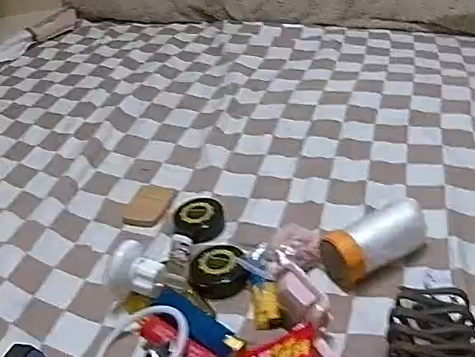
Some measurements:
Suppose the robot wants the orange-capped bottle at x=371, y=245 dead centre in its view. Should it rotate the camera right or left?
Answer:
right
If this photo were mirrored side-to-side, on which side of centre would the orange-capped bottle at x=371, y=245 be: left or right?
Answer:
left
